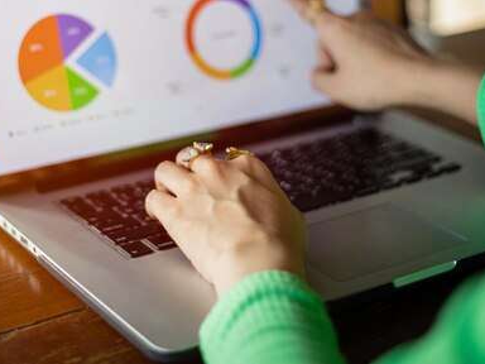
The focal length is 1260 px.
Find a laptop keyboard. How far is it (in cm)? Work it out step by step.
Location: (294, 177)
Edges: (86, 223), (457, 166)
Apparent span = sqrt((457 - 86)^2 + (223 - 166)^2) = 375 px
Real span: about 25.0 cm
Depth = focal length * real span / apparent span = 1260 * 25.0 / 375 = 84.0 cm
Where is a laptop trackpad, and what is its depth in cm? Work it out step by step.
Location: (374, 242)
Edges: (310, 249), (465, 238)
Apparent span = sqrt((465 - 310)^2 + (249 - 238)^2) = 155 px
Real span: about 9.4 cm
Depth = focal length * real span / apparent span = 1260 * 9.4 / 155 = 76.4 cm
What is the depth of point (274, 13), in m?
0.93
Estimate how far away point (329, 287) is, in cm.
70.5
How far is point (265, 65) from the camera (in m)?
0.92
